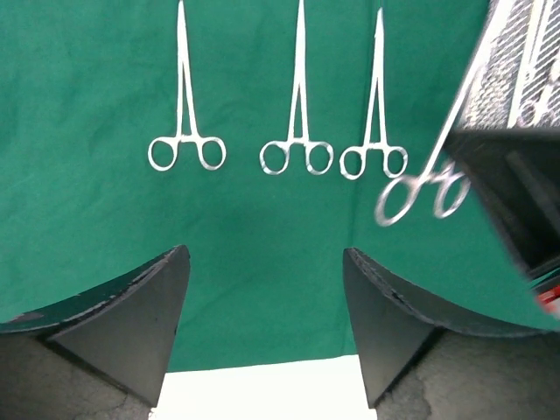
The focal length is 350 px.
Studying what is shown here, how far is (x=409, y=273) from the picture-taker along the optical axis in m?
0.386

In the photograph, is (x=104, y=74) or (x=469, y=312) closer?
(x=469, y=312)

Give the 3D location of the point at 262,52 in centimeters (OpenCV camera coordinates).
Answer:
(-1.4, -14.5, 30.7)

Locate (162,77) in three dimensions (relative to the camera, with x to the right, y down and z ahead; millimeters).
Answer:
(-99, -117, 293)

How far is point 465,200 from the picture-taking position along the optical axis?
1.260 feet

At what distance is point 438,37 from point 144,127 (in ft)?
0.978

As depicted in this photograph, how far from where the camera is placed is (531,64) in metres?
0.363

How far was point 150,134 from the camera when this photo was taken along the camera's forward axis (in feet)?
0.983

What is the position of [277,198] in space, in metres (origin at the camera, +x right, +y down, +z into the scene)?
(0.000, -0.015, 0.336)

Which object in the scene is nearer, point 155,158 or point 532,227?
point 532,227

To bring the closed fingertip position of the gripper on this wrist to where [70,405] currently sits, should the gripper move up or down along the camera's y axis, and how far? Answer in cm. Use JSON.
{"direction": "down", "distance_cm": 2.2}

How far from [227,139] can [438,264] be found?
273 millimetres

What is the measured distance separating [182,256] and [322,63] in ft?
0.835

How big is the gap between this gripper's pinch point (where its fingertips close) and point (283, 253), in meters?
0.200

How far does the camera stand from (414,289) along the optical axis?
0.096m

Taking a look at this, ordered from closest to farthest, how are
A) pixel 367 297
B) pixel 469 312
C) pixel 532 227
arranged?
pixel 469 312
pixel 367 297
pixel 532 227

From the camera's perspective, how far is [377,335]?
3.81 inches

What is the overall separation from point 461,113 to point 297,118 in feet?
0.591

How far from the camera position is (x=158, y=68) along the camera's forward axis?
291 mm

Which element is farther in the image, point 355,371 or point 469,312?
point 355,371

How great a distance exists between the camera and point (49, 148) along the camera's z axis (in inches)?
11.19

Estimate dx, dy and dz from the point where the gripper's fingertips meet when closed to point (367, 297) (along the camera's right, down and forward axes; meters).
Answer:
(0.033, 0.009, -0.041)

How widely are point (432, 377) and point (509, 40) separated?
0.414 meters

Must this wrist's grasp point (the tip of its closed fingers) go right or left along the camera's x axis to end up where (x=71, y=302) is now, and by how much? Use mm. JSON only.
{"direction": "left", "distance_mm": 48}

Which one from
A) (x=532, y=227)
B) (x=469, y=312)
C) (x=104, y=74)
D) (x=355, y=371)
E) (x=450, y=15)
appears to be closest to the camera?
(x=469, y=312)

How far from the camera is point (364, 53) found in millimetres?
327

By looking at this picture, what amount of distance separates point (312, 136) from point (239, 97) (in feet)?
0.255
